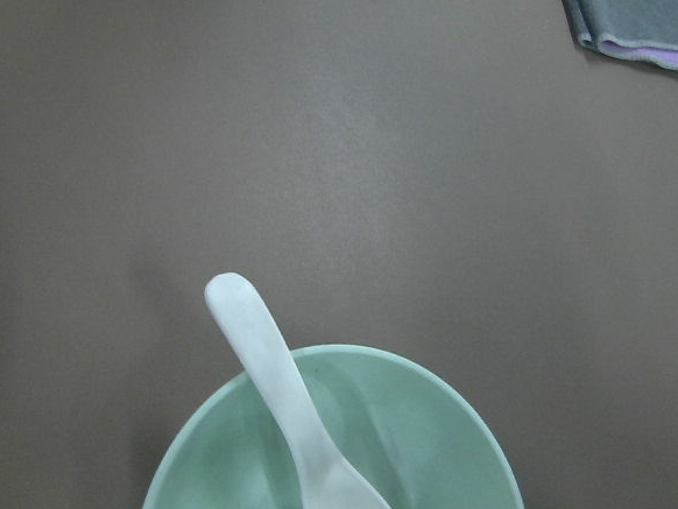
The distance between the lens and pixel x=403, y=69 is 35 cm.
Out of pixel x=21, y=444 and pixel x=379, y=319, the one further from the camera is pixel x=379, y=319.
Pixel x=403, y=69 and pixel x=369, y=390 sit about 22 cm from each other.
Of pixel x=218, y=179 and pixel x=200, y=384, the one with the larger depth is pixel x=218, y=179.
